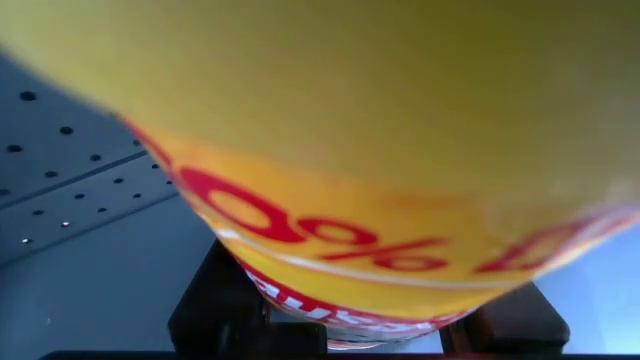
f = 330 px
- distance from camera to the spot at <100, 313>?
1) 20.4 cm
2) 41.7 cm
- 1) 20.4 cm
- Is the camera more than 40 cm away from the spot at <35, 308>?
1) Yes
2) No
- 2) No
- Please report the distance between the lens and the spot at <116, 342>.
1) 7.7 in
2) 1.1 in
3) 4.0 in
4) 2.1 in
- 1) 7.7 in
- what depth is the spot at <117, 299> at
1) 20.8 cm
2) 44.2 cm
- 1) 20.8 cm
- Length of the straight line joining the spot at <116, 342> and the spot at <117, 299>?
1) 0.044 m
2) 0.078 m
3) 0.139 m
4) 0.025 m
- 4) 0.025 m
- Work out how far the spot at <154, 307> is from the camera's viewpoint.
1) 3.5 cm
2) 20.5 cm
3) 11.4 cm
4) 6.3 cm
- 2) 20.5 cm
